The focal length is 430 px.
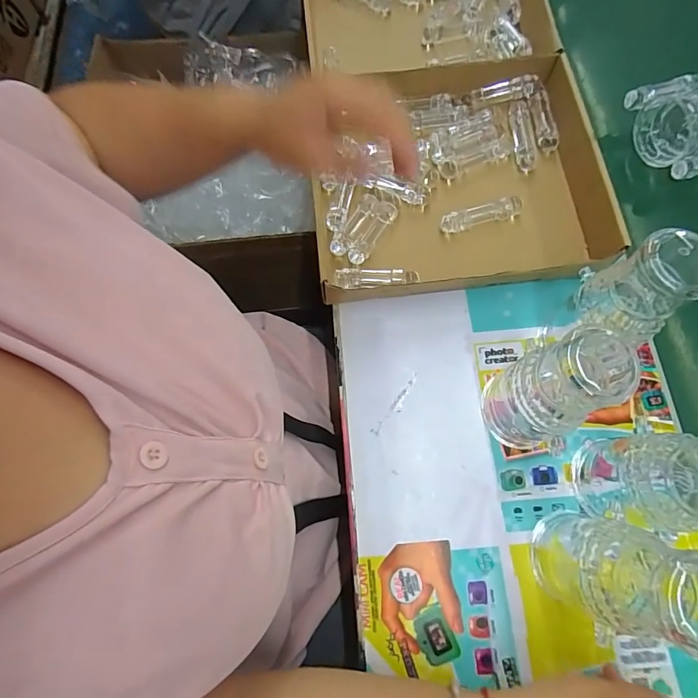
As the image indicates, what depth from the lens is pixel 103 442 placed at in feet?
0.707

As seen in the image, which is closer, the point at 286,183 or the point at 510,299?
the point at 510,299

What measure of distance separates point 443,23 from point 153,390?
64.1 cm

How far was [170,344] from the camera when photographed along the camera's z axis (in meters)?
0.261

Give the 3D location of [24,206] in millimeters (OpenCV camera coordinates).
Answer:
(-166, -73, 218)

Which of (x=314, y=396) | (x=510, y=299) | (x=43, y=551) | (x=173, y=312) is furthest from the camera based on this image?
(x=314, y=396)

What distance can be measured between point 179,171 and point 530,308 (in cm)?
37.9

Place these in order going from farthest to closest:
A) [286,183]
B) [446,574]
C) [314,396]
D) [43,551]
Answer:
[286,183] → [314,396] → [446,574] → [43,551]

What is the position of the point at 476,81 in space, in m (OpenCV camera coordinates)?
(0.158, -0.331, 0.527)

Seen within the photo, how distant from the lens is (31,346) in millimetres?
201

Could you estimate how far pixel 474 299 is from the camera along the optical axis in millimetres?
479

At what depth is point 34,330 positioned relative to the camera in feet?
0.671

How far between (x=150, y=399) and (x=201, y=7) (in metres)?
0.933

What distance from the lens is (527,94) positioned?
0.531 meters

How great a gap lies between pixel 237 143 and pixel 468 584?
0.427 metres

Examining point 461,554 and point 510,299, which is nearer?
point 461,554

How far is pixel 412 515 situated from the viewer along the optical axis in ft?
1.356

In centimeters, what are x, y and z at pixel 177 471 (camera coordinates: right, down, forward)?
(-9.5, 6.8, 23.4)

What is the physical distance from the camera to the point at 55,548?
0.605ft

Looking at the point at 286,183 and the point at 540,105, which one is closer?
the point at 540,105

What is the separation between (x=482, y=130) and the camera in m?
0.521

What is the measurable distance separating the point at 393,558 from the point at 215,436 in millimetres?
235

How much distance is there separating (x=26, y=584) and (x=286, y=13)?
995 mm
